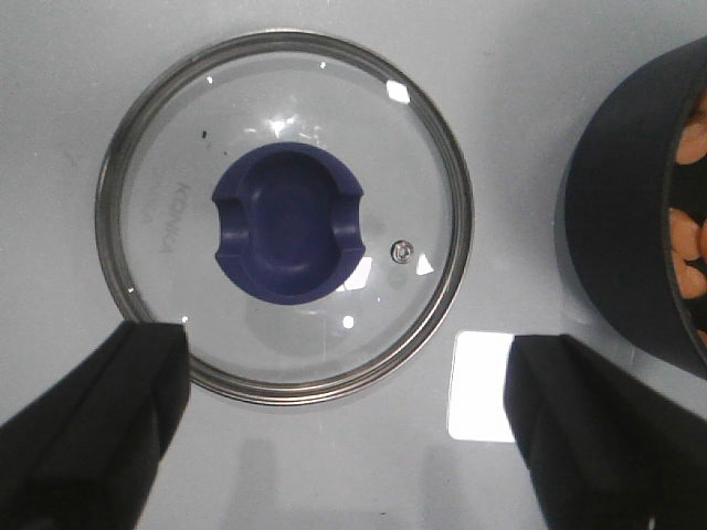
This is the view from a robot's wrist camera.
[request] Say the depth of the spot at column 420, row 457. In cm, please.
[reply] 27.2 cm
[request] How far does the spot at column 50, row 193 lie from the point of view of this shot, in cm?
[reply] 25.1 cm
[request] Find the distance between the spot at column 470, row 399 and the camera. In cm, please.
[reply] 27.3 cm
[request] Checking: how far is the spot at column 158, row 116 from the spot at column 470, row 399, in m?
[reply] 0.204 m
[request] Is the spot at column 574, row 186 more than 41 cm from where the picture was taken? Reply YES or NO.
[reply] NO
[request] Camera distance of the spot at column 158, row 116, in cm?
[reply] 25.3 cm
